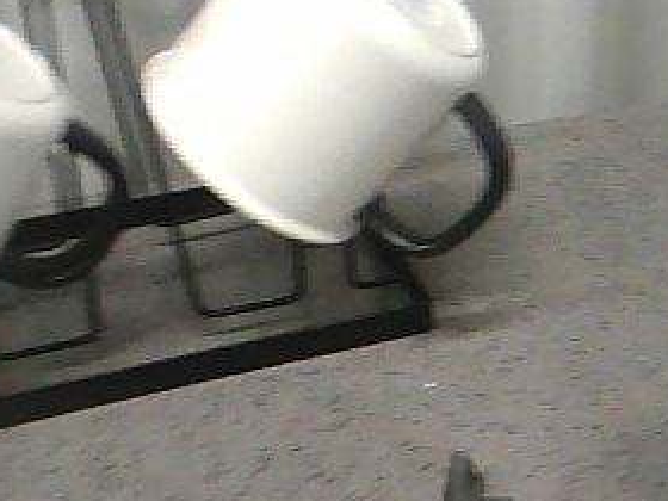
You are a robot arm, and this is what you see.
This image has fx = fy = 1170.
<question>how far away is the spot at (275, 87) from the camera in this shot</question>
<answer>around 0.389 metres</answer>
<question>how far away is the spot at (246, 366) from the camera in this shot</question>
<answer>around 0.465 metres</answer>
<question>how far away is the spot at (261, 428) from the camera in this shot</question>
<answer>around 0.436 metres</answer>
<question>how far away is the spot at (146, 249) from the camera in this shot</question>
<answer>around 0.538 metres</answer>
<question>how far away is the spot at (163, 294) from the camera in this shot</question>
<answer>around 0.503 metres</answer>
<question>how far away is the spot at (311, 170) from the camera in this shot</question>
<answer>around 0.403 metres</answer>
